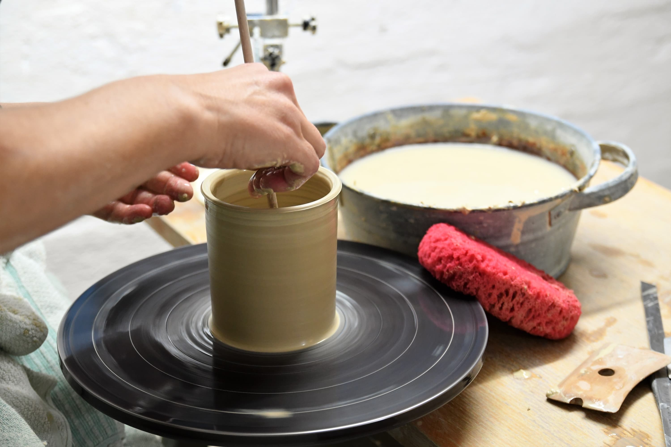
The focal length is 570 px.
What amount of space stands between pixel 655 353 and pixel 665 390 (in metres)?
0.06

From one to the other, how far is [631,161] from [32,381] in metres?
0.94

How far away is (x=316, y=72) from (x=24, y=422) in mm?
1782

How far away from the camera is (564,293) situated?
2.54 ft

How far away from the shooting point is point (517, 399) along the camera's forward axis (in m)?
0.69

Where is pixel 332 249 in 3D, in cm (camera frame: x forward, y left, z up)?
(69, 0, -3)

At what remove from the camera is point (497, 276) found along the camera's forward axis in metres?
0.72

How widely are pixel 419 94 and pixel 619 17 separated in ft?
3.34

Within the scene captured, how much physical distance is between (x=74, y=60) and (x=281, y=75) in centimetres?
149

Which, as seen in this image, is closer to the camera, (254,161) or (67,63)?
(254,161)

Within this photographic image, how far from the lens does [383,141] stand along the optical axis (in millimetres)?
1149

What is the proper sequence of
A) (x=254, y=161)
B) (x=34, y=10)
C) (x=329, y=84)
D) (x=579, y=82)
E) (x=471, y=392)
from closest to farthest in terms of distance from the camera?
(x=254, y=161) → (x=471, y=392) → (x=34, y=10) → (x=329, y=84) → (x=579, y=82)

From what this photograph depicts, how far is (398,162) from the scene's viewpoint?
3.59 ft

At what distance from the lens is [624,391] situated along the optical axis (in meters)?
0.67

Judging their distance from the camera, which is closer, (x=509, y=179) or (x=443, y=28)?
(x=509, y=179)

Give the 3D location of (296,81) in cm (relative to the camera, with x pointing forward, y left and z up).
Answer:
(216, 15, 54)

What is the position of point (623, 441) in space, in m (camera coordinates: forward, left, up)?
(0.63, -0.32, -0.24)

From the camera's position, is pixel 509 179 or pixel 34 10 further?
pixel 34 10

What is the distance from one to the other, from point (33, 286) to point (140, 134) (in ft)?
1.79

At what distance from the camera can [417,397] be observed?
0.58 m

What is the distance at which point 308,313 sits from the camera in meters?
0.69

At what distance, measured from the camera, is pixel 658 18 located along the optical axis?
2631 mm

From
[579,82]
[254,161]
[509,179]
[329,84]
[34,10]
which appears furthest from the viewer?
[579,82]
